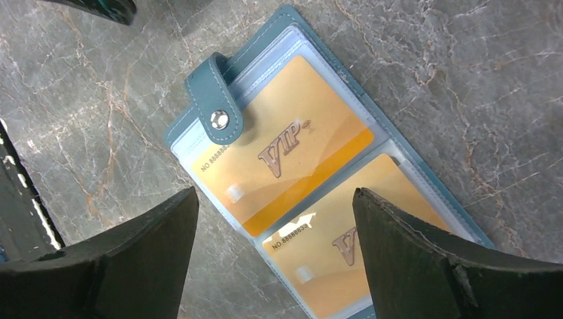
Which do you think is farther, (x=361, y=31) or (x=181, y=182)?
(x=181, y=182)

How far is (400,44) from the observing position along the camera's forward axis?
5.95 inches

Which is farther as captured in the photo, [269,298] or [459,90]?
[269,298]

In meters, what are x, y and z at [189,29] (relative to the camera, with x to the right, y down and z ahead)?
(-0.050, -0.071, 0.176)

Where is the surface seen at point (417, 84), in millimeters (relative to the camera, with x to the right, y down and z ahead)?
(64, -35, 153)

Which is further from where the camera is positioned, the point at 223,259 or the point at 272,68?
the point at 223,259

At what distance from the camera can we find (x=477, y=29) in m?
0.14

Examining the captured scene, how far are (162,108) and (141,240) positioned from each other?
0.392 feet

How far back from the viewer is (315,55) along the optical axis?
0.15m

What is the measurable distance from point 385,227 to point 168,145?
138mm

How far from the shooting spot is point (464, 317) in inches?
2.48

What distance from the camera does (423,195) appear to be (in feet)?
0.53

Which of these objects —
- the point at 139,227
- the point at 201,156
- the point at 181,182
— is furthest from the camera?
the point at 181,182

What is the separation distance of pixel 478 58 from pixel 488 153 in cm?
4.4

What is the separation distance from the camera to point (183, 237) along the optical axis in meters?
0.13

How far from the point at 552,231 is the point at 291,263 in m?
0.13

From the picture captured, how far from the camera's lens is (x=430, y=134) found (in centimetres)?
15.7

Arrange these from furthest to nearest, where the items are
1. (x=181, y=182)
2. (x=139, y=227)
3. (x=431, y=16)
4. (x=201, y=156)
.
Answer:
(x=181, y=182)
(x=201, y=156)
(x=431, y=16)
(x=139, y=227)

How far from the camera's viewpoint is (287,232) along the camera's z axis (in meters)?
0.18

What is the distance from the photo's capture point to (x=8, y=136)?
0.23 metres

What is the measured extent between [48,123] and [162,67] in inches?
3.88

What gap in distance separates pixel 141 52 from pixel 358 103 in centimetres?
12.7

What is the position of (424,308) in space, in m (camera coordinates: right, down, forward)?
(0.035, 0.036, 0.079)
